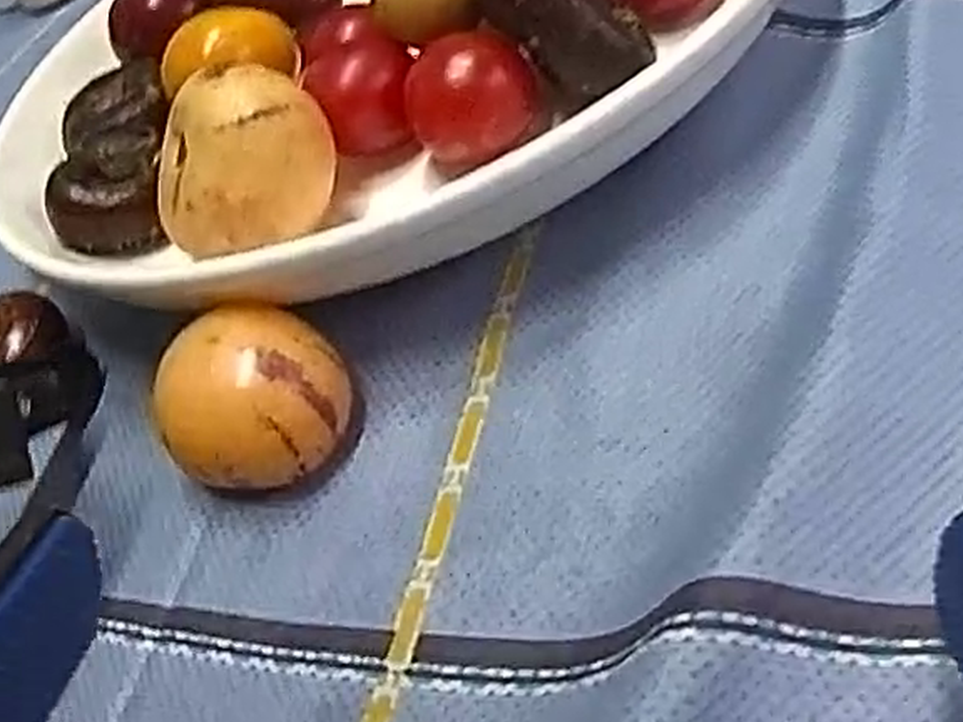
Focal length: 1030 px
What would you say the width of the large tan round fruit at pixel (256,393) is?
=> 40 millimeters.
